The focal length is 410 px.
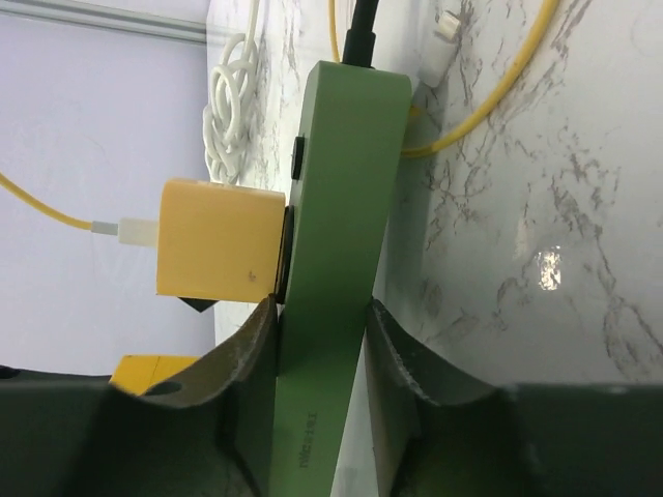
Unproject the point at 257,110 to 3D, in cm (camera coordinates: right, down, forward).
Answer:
(-6.7, -13.0, 37.6)

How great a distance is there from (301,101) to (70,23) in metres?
0.695

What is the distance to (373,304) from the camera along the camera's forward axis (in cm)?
13.0

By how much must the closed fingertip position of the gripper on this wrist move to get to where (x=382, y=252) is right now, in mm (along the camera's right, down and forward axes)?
(24, -20, 20)

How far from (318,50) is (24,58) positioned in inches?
28.24

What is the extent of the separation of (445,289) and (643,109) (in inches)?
2.83

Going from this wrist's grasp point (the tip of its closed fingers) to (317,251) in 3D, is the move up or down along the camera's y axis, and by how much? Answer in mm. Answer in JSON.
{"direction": "up", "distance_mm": 20}

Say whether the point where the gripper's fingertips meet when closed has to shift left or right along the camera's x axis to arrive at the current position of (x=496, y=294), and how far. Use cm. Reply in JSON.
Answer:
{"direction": "right", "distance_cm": 4.8}

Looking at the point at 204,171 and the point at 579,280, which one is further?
the point at 204,171

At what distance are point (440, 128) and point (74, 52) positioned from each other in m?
0.817

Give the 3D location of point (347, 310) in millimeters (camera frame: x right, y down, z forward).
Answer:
(6, 20, 137)

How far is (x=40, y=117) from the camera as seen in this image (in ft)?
2.279

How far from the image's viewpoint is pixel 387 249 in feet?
0.542

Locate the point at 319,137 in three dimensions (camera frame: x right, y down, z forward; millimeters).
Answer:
(-3, -33, 120)

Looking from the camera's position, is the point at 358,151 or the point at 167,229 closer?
the point at 358,151

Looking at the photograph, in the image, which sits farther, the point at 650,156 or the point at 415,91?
the point at 415,91

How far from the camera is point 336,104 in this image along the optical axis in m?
0.117

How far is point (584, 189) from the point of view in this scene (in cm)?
8.7

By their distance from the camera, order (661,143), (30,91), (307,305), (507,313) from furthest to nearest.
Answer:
1. (30,91)
2. (307,305)
3. (507,313)
4. (661,143)

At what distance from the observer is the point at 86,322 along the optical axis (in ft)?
2.400

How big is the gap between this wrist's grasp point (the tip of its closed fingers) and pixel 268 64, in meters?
0.255

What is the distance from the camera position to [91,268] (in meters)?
0.732

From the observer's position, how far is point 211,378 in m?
0.078

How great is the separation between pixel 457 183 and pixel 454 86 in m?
0.030

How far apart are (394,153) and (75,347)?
31.46 inches

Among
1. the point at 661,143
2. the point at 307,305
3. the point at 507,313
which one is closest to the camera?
the point at 661,143

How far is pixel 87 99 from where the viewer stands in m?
0.719
